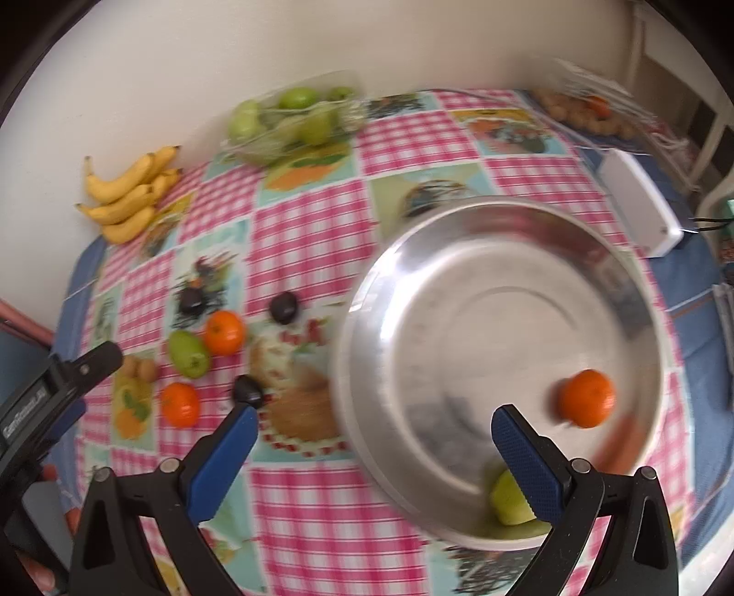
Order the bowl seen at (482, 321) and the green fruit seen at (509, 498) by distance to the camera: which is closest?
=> green fruit
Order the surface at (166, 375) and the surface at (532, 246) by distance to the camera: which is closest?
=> surface at (532, 246)
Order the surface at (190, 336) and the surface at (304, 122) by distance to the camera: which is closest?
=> surface at (190, 336)
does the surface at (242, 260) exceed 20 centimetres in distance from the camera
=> Yes
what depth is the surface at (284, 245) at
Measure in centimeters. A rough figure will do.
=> 25
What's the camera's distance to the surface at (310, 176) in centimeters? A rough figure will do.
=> 27
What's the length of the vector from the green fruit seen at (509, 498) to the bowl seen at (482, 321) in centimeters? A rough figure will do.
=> 12
